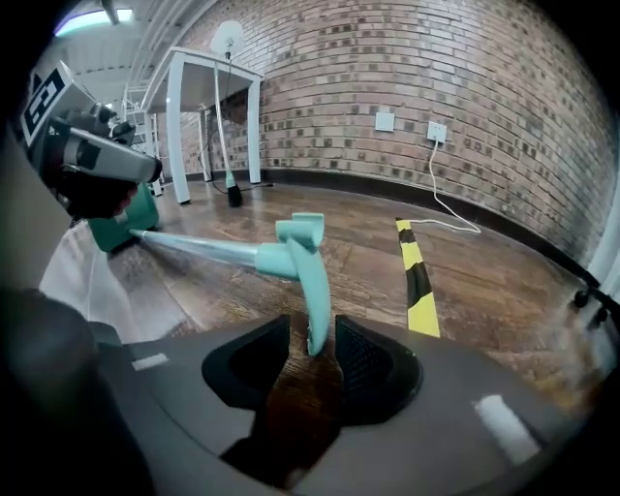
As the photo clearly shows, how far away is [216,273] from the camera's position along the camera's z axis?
0.708 ft

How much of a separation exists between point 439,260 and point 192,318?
0.452 meters

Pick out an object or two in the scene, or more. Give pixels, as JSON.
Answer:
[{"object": "white table", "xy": [208, 63]}, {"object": "teal end cap", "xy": [286, 255]}]

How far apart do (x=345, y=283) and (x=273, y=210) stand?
35.1 cm

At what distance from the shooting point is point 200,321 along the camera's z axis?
14.4cm

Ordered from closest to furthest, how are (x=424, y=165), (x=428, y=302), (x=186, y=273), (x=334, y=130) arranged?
(x=428, y=302), (x=186, y=273), (x=424, y=165), (x=334, y=130)

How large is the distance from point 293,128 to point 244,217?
0.702m

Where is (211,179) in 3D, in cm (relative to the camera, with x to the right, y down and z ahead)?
(-101.1, -66.1, 122.1)

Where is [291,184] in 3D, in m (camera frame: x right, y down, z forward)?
(-0.140, -0.399, 0.906)

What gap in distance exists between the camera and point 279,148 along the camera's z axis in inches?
32.65

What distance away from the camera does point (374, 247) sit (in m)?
0.294

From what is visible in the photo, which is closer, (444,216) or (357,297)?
(357,297)

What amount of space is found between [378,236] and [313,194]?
443 millimetres

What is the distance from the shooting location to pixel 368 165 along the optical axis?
26.53 inches

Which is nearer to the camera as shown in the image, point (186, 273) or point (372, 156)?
point (186, 273)

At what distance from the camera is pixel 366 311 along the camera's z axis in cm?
16.8

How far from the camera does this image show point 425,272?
8.93 inches

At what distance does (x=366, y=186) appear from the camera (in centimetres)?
72.5
